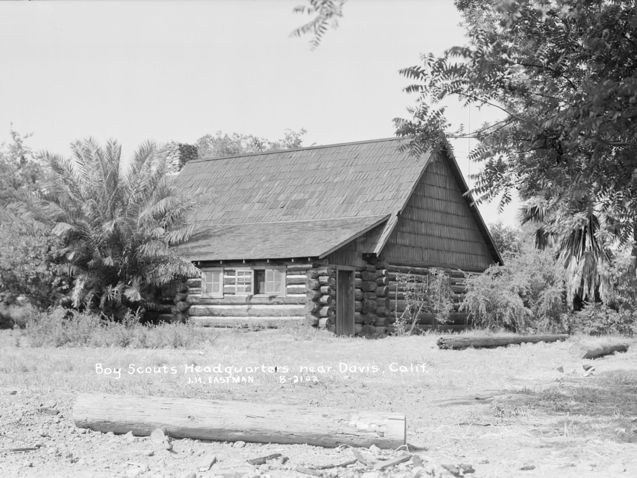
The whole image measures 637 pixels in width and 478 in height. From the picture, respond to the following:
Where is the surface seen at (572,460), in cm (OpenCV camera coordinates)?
(224, 195, 679)

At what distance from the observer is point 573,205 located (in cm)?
863

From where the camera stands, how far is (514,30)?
8734 mm

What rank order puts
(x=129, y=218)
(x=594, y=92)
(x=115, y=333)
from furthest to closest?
(x=129, y=218) → (x=115, y=333) → (x=594, y=92)

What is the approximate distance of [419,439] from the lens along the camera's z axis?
7.76 meters

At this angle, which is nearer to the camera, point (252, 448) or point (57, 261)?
point (252, 448)

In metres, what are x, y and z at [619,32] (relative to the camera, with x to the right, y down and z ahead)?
(3.16, -2.17, 8.08)

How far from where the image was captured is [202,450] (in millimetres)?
7398

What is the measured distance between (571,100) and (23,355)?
12821mm

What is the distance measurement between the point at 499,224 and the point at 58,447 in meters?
33.1

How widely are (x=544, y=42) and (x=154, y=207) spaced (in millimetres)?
15535

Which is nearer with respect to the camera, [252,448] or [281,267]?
[252,448]

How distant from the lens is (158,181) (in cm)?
2322

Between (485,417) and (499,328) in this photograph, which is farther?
(499,328)

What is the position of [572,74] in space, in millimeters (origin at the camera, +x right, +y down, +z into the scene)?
(2943, -1906, 8906)

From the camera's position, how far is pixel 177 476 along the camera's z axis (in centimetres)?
657

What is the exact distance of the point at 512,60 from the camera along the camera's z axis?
8664mm

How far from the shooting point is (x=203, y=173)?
30141mm

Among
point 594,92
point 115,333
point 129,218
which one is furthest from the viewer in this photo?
point 129,218

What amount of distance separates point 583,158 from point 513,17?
375 cm

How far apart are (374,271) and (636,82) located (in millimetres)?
16460

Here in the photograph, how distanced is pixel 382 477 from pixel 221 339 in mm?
13467

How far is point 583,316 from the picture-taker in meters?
25.7
